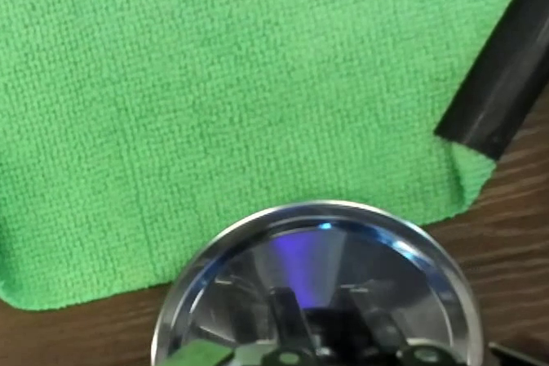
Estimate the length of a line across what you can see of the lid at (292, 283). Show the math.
Actual size ≈ 8.5 cm
Edge pixels: (173, 282), (468, 285)
Apparent size = sqrt((468 - 173)^2 + (285 - 282)^2) = 295 px
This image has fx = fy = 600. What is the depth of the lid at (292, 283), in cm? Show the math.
Distance from the camera = focal length * actual size / apparent size = 600 * 8.5 / 295 = 17.3 cm
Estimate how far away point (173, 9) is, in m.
0.177
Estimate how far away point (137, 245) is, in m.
0.184
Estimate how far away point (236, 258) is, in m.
0.175
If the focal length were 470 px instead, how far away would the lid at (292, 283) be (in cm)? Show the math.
Distance from the camera = focal length * actual size / apparent size = 470 * 8.5 / 295 = 13.5 cm
